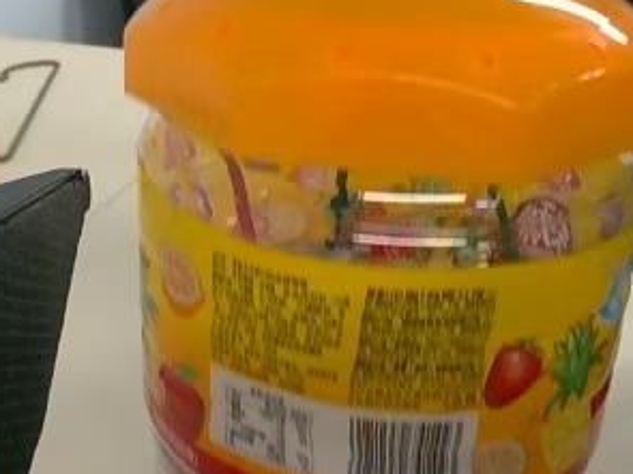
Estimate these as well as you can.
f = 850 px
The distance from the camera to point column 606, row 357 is 199 mm.
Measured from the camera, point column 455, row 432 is 176 mm away.
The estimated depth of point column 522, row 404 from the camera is 179 mm.
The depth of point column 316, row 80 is 159 mm.
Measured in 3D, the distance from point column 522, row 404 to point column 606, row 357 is 33 mm.
